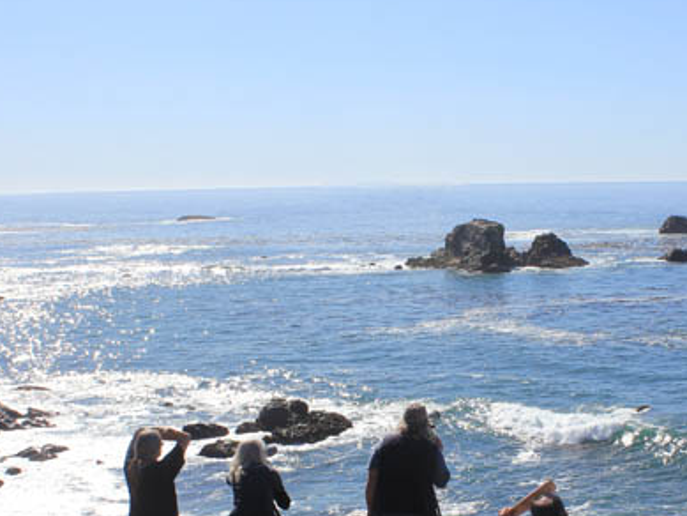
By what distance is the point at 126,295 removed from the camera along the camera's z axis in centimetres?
7807

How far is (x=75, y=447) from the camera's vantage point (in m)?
32.2

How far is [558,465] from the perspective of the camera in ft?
86.0

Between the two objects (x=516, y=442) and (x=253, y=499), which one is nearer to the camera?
(x=253, y=499)

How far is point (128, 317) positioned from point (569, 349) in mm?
33303

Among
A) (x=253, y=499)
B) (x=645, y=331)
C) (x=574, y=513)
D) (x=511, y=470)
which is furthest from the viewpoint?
(x=645, y=331)

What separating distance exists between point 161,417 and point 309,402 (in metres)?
5.68

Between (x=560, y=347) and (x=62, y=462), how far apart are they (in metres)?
25.0

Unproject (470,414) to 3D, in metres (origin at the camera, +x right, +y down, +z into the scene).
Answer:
(4.65, 5.73, 32.78)

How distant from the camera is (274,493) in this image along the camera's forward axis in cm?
1008

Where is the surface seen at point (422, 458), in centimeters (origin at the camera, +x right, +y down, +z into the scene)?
(89, 226, 1011)

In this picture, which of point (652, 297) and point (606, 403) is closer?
point (606, 403)

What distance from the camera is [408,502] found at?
10.2 m

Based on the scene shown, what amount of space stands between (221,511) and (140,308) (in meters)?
46.9

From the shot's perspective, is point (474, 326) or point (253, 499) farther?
point (474, 326)

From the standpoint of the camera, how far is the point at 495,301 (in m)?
65.5

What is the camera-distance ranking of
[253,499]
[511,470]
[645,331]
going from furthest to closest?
1. [645,331]
2. [511,470]
3. [253,499]

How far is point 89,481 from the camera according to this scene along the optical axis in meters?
28.2

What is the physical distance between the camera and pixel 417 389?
37.9m

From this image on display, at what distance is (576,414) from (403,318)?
27771 millimetres

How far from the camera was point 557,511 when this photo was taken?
7.99 meters

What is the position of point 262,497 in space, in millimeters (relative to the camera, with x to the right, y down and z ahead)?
(-879, 2631, 10017)

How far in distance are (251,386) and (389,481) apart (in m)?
31.2
